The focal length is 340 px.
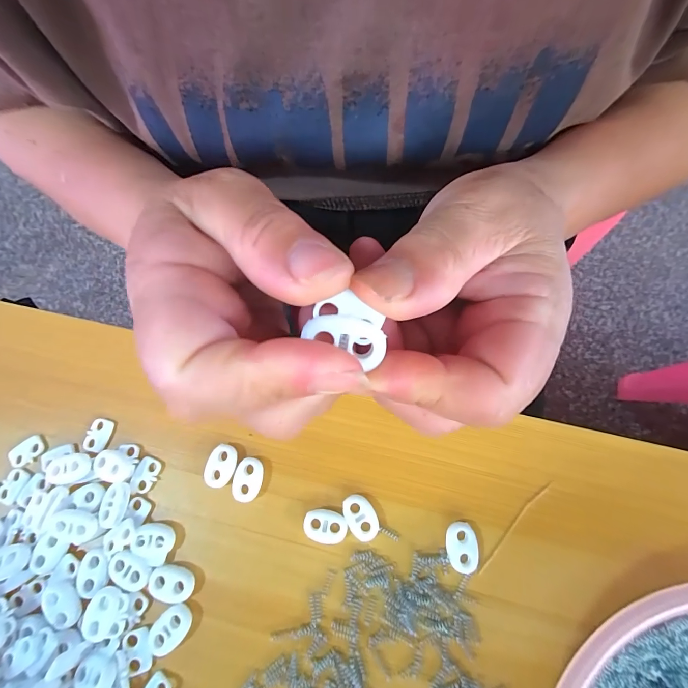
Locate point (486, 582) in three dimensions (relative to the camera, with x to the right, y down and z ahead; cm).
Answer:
(7.0, 11.8, 16.9)

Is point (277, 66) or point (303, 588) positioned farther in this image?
point (303, 588)

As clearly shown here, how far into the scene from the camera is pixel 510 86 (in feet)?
0.455

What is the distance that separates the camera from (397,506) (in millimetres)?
182

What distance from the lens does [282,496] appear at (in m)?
0.186

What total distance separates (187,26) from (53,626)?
271 millimetres

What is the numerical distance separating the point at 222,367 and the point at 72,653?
0.191 m

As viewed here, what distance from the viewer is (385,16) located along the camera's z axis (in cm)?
12.4

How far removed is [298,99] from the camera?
0.144 meters

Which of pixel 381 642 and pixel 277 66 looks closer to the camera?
pixel 277 66

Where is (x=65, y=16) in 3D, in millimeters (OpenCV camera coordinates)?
(-108, -127, 133)

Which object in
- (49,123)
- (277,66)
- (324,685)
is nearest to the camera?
(277,66)

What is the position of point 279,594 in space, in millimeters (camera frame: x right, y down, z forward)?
(-33, 125, 172)

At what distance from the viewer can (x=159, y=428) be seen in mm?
200

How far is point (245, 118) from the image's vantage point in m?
0.150

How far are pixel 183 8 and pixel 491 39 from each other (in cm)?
11.2

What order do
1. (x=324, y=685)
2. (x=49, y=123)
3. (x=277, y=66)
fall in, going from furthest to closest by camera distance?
(x=49, y=123), (x=324, y=685), (x=277, y=66)

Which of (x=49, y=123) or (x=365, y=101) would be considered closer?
(x=365, y=101)

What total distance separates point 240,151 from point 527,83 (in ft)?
0.418

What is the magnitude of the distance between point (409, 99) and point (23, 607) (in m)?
0.302

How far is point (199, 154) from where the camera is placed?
0.172 m

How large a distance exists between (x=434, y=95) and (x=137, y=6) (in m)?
0.115

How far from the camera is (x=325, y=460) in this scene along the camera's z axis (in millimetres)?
192
